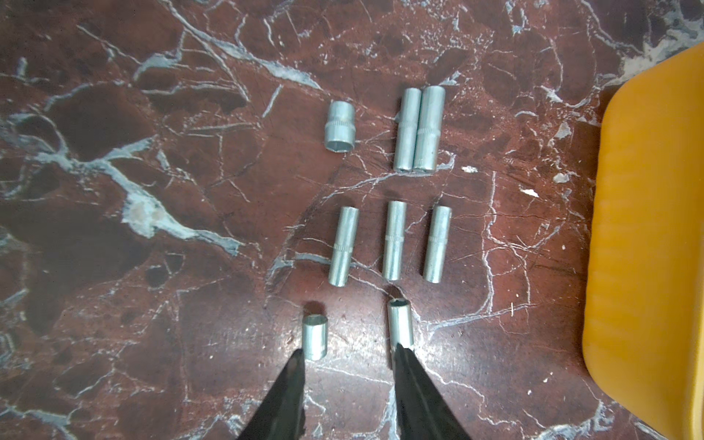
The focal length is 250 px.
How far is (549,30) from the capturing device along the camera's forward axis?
0.175 m

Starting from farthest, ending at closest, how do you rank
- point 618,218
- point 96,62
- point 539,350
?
point 539,350
point 618,218
point 96,62

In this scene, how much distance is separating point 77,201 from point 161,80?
78 millimetres

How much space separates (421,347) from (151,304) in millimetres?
169

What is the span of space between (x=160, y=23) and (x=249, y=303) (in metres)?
0.159

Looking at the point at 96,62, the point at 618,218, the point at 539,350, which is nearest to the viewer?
the point at 96,62

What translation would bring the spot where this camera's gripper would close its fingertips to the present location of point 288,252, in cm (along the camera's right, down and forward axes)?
(-3.9, -3.1, 5.8)

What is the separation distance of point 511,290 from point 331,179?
0.484 feet

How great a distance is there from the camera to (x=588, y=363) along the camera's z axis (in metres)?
0.179

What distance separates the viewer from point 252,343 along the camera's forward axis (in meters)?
0.151

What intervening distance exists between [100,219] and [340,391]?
0.562ft

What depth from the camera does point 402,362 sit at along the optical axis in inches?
3.34

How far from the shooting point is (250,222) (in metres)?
0.149

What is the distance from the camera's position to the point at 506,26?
6.69 inches

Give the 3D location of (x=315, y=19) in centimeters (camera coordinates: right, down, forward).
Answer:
(-2.2, -11.5, 15.1)

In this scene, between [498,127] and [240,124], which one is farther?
[498,127]

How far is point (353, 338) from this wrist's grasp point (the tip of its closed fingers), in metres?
0.069

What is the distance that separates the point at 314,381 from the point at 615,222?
21.7 centimetres

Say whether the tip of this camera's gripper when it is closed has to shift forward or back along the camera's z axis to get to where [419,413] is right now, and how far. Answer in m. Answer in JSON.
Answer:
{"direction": "back", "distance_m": 0.030}

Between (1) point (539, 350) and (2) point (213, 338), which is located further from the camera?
(1) point (539, 350)

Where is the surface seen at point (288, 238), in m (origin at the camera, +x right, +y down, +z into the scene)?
(-0.039, 0.011, 0.153)

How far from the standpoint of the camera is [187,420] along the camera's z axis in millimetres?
147

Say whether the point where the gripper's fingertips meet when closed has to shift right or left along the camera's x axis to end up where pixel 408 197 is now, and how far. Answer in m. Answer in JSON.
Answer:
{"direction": "right", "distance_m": 0.038}

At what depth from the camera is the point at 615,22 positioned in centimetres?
18.3

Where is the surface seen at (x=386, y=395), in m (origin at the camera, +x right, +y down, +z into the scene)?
(0.024, 0.111, 0.165)

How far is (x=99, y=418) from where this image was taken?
0.459ft

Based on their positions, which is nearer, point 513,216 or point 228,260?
point 228,260
